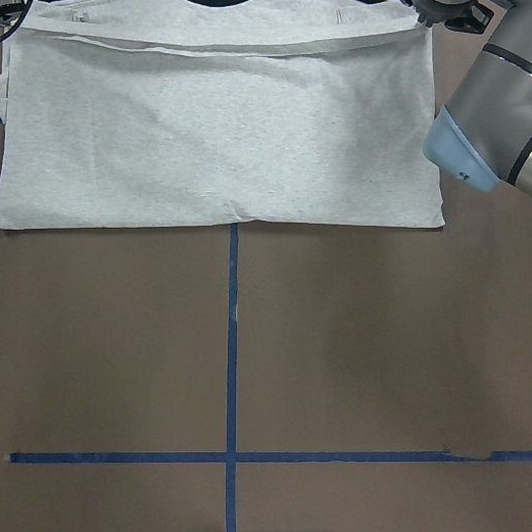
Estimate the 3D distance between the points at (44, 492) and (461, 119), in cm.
55.7
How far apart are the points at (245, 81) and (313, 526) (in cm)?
52.5
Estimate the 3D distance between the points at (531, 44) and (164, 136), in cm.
45.5
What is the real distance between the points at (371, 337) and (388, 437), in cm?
10.8
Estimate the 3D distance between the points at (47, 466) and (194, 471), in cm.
15.4
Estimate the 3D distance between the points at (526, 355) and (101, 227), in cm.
50.8
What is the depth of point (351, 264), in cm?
83.2
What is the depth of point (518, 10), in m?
0.599
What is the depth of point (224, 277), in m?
0.825
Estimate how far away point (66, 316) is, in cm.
81.1
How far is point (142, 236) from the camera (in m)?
0.846
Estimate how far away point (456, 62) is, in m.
0.934
